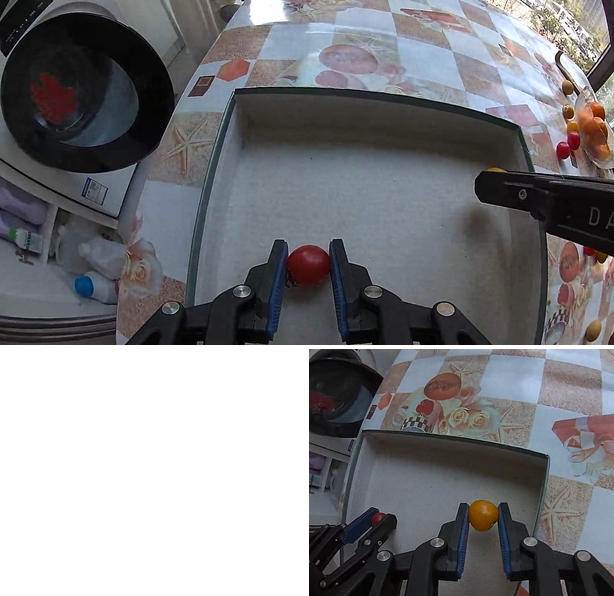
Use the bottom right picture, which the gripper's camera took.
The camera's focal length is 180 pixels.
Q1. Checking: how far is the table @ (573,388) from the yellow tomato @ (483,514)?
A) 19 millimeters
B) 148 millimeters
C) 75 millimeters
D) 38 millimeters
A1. B)

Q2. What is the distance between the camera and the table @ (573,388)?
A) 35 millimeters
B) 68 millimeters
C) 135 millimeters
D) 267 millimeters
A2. C)

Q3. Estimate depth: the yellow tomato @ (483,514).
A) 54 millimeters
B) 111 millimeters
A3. B)

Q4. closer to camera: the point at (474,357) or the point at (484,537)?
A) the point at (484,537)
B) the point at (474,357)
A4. A)

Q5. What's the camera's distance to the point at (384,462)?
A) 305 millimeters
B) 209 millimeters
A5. B)

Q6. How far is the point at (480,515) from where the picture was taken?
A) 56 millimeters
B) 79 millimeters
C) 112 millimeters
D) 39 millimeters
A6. C)

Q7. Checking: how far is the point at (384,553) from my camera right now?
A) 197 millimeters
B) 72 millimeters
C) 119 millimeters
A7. B)

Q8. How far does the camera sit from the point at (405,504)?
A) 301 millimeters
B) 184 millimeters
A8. B)

